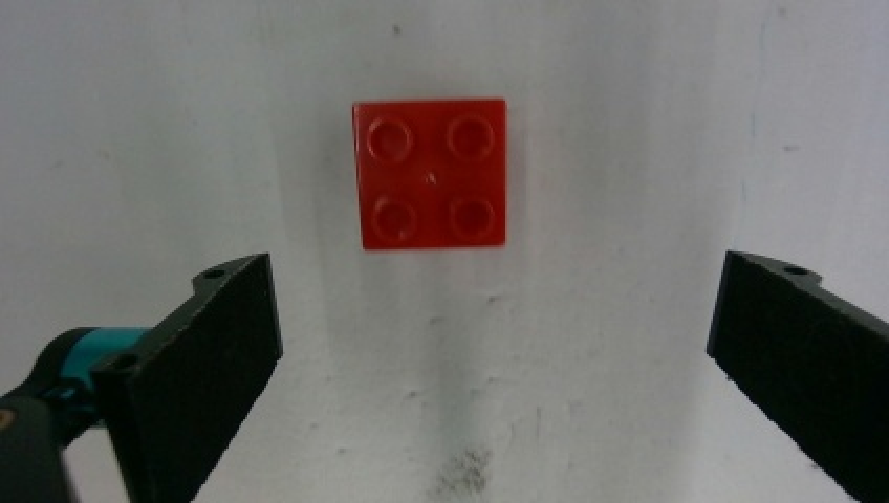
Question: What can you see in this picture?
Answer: A red toy brick with four round studs lies on a scuffed pale surface, with the black fingers of my gripper open at either side.

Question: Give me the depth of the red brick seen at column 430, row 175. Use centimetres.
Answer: 12.0 cm

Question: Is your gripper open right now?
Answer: Yes, its two fingers are spread wide apart.

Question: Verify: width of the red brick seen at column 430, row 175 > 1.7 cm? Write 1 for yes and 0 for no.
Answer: 1

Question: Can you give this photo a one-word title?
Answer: Brick

